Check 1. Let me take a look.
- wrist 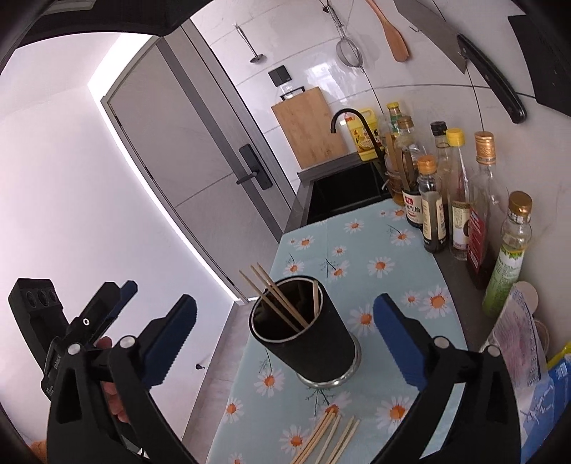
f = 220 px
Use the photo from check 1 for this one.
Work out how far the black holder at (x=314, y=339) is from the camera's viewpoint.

Approximately 22.6 cm.

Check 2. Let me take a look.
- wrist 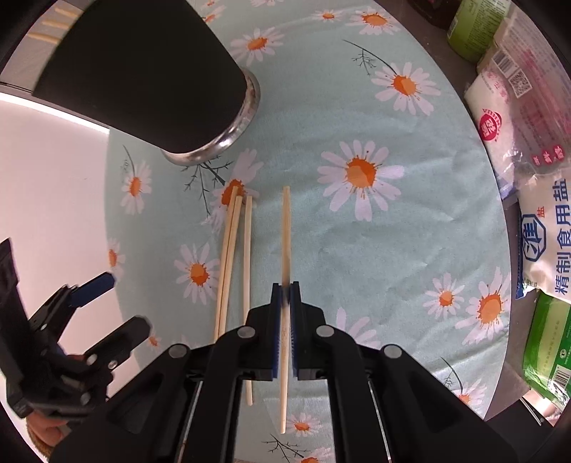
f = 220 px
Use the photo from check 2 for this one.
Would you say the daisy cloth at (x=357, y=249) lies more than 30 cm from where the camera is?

No.

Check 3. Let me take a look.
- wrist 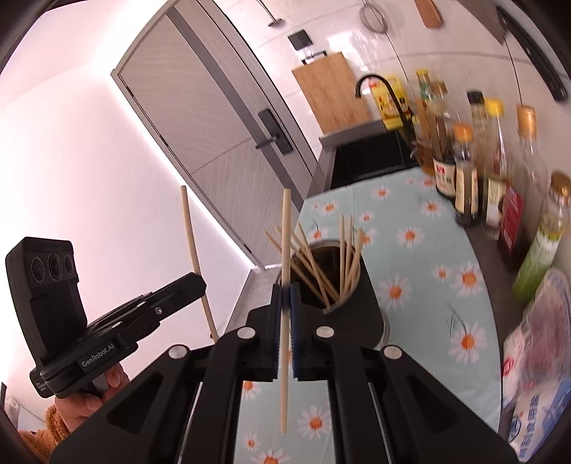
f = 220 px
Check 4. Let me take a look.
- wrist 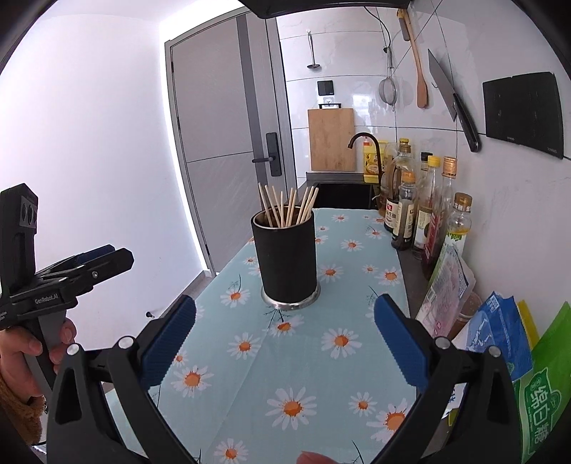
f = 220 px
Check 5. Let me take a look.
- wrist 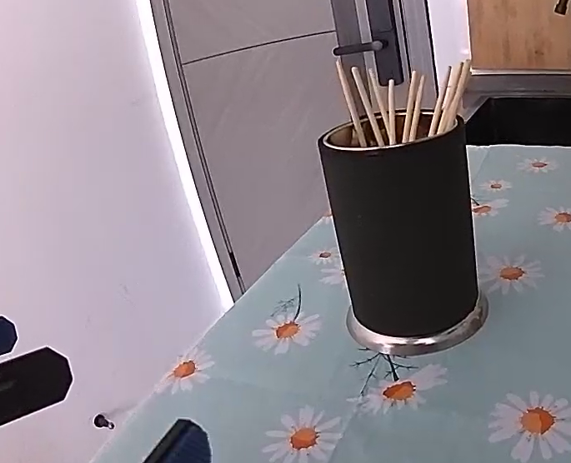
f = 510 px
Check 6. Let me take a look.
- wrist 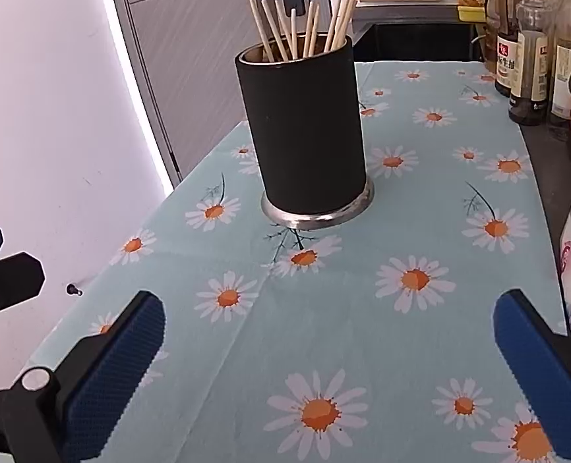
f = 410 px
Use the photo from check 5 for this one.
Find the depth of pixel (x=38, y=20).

Approximately 132.6 cm.

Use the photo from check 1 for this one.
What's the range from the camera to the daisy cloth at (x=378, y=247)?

Approximately 48.5 cm.

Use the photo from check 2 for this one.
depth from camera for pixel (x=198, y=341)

Approximately 18.1 cm.

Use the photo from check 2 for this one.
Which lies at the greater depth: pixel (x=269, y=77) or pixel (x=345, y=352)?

Pixel (x=269, y=77).

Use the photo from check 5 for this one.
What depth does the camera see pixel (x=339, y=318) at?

Approximately 44.3 cm.

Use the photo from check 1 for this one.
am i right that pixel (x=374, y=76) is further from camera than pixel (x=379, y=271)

Yes.

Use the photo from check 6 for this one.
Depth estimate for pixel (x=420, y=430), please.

Approximately 21.7 cm.

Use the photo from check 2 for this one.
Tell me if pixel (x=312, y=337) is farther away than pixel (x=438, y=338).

No.

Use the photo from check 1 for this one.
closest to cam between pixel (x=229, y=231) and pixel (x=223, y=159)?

Pixel (x=223, y=159).

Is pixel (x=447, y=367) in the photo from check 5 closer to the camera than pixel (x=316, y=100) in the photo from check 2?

No.

